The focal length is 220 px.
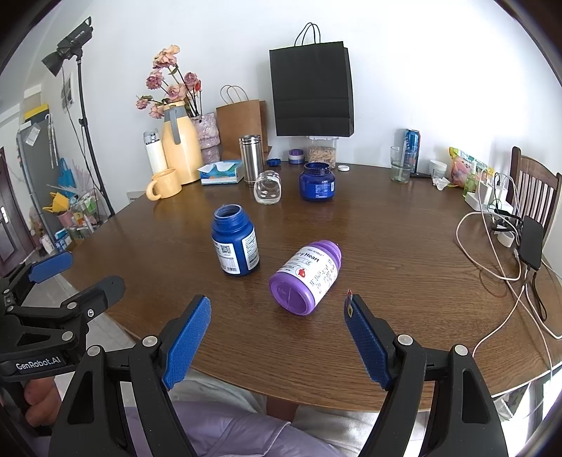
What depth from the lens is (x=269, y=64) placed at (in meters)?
0.617

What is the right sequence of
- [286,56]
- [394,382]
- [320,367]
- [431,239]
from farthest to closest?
[286,56] > [431,239] > [320,367] > [394,382]

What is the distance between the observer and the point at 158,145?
24.11 inches

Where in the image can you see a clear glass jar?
[267,187]

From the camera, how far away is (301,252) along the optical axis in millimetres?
263

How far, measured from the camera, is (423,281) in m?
0.274

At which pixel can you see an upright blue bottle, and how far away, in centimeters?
(235, 241), 28.6 centimeters

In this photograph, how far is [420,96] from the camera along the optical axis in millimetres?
512

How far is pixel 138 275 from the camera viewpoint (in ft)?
1.115

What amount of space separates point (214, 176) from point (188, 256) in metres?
0.351

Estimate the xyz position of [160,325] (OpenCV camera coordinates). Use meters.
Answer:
(-0.164, 0.122, 0.252)

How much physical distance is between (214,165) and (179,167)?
162mm

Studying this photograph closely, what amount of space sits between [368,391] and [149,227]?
558mm

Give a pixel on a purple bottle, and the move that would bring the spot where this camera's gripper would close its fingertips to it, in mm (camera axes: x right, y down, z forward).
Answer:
(306,276), offset (30, 5, 103)

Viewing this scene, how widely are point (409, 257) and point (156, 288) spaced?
0.429m

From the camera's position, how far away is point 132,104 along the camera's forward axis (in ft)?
2.825

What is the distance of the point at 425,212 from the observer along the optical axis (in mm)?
434

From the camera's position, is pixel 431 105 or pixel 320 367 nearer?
pixel 320 367

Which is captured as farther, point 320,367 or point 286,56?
point 286,56

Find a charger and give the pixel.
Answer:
(505, 237)

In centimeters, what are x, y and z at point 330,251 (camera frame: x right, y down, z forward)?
(6.7, 1.7, 26.8)
